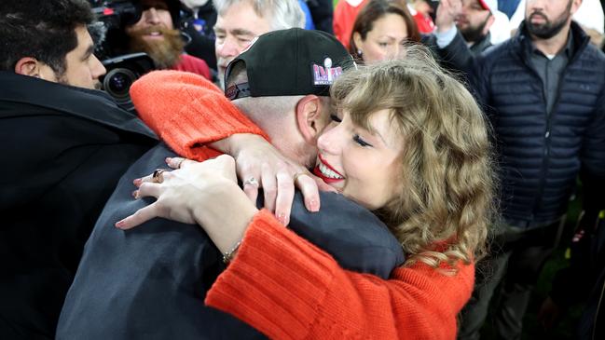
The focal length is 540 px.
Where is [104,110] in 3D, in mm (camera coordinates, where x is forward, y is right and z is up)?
(1566, -571, 172)

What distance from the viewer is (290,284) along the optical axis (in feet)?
3.21

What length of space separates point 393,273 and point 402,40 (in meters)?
2.24

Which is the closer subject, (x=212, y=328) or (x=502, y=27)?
(x=212, y=328)

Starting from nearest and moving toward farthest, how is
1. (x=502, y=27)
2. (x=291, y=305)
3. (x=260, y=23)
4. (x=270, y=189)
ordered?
(x=291, y=305), (x=270, y=189), (x=260, y=23), (x=502, y=27)

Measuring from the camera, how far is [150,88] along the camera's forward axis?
1.70 metres

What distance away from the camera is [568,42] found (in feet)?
9.48

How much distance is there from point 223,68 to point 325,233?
169 centimetres

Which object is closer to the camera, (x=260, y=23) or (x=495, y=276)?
(x=260, y=23)

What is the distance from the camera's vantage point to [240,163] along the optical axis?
132 cm

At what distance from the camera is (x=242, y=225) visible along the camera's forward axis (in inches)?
40.9

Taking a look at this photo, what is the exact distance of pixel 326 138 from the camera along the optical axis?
4.58 ft

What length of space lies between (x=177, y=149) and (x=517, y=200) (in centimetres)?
220

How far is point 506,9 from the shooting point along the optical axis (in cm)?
434

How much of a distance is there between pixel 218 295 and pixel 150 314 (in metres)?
0.15

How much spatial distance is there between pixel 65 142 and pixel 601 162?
8.98 ft

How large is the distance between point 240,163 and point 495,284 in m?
2.24

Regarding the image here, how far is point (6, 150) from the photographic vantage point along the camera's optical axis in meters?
1.41

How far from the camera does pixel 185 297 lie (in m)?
1.03

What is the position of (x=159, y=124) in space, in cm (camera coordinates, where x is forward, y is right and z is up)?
(153, -40, 13)

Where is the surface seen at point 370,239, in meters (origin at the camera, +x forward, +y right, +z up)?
(1.08, 0.13, -0.14)

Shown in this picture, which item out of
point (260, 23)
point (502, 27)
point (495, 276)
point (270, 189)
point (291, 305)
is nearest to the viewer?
point (291, 305)

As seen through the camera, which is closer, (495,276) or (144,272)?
(144,272)
